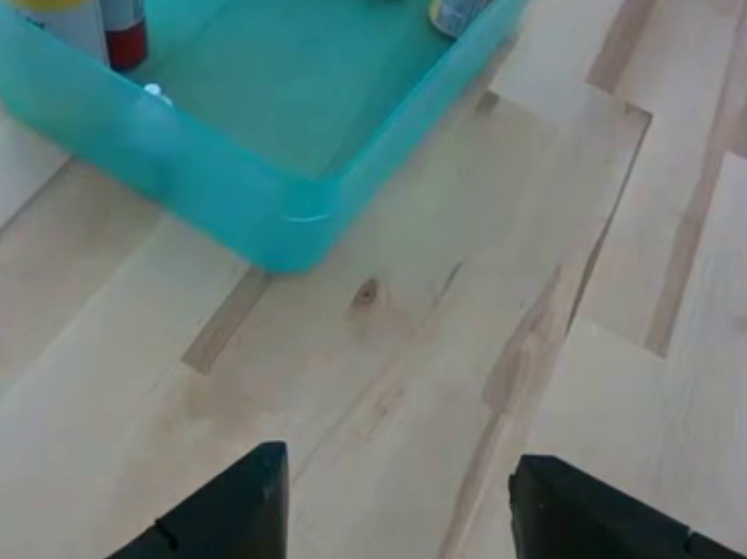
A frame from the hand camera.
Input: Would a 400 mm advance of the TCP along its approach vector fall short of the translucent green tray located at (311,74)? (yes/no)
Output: No.
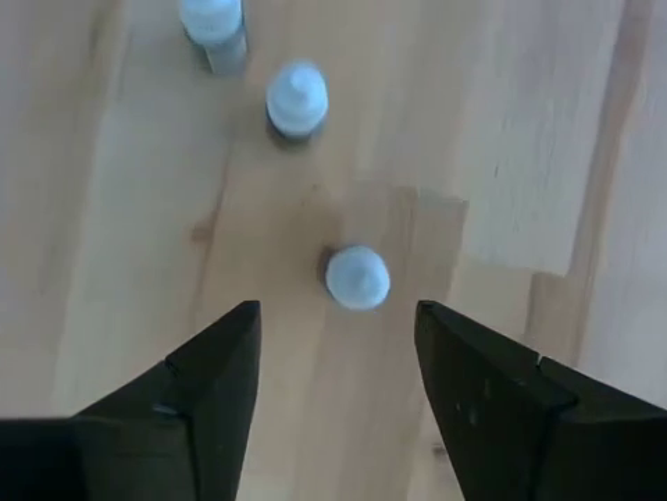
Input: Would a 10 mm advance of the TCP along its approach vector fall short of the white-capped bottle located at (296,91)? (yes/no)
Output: Yes.
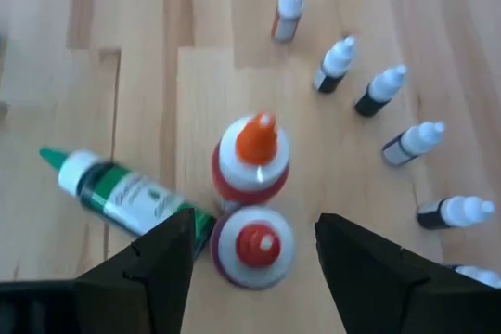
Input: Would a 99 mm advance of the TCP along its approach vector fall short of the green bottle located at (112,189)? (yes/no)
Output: No.
